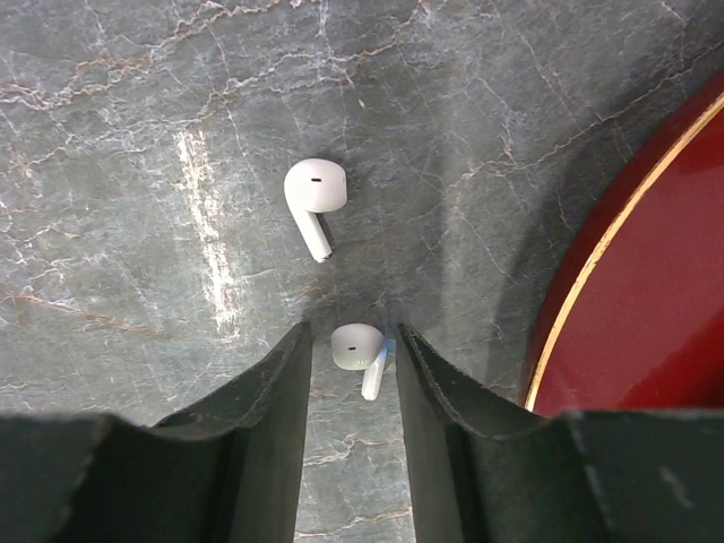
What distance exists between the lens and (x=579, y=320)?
0.143 m

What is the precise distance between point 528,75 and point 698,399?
128mm

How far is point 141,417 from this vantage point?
0.166 metres

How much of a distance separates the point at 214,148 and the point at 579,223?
114 millimetres

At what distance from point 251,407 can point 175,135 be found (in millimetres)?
88

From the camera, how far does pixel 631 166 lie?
0.124m

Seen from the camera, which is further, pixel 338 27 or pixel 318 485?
pixel 318 485

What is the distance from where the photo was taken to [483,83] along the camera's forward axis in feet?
0.406

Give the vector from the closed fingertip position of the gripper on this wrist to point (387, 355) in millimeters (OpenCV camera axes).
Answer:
(12, 9, 7)

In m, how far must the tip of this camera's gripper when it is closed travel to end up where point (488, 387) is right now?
0.055

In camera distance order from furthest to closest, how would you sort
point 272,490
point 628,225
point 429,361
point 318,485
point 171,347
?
1. point 318,485
2. point 171,347
3. point 628,225
4. point 429,361
5. point 272,490

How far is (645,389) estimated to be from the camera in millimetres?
154

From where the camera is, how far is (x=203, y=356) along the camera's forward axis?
0.513 feet

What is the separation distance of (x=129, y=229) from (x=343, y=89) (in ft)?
0.260

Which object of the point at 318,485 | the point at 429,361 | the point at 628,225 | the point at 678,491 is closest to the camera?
the point at 678,491

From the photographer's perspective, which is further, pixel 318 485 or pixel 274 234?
pixel 318 485

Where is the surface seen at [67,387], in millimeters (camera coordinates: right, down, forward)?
(-108, 42, 161)

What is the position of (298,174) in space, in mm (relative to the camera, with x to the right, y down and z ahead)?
(-17, -27, 122)

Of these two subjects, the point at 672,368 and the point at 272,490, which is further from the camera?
the point at 672,368

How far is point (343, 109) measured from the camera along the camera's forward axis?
0.126 metres

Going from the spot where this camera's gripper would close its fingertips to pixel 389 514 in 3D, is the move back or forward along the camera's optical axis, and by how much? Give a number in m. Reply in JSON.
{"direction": "forward", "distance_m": 0.035}

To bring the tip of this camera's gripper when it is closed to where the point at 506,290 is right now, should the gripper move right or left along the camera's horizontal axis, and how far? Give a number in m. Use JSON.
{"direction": "right", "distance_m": 0.051}

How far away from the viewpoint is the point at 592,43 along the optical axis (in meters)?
0.120

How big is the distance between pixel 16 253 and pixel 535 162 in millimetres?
167

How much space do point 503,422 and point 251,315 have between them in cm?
10.0

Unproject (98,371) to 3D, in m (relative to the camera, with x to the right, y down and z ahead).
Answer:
(-0.094, 0.036, 0.159)

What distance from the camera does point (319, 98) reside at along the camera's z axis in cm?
12.5
